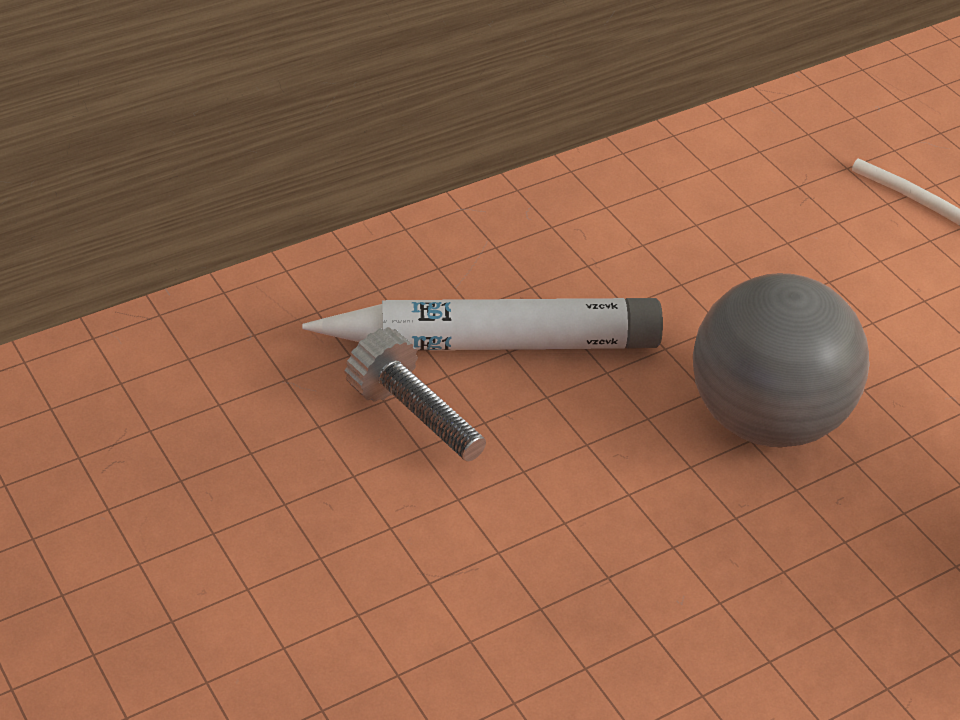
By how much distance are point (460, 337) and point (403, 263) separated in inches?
2.15

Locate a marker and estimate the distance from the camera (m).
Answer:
(506, 323), 0.583 m

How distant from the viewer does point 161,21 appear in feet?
5.98

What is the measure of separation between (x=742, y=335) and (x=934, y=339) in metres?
0.11

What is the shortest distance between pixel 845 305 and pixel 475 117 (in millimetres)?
1211

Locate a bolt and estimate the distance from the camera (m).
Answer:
(394,376), 0.561 m

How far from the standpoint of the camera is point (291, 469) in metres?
0.55

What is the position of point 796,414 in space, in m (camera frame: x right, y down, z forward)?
(0.099, 0.017, 0.534)

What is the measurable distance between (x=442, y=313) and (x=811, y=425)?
0.13m

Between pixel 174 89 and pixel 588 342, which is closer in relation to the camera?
pixel 588 342

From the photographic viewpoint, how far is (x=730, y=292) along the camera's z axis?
552mm

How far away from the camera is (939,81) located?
2.367 feet

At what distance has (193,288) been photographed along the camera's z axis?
2.001 ft

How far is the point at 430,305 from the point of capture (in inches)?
22.98

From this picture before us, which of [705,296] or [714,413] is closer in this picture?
[714,413]

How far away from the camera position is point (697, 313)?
2.010ft

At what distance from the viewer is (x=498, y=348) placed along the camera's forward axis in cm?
58.8

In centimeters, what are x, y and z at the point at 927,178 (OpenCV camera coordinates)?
(17.7, -7.2, 67.4)

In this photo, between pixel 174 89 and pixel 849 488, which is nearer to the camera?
pixel 849 488
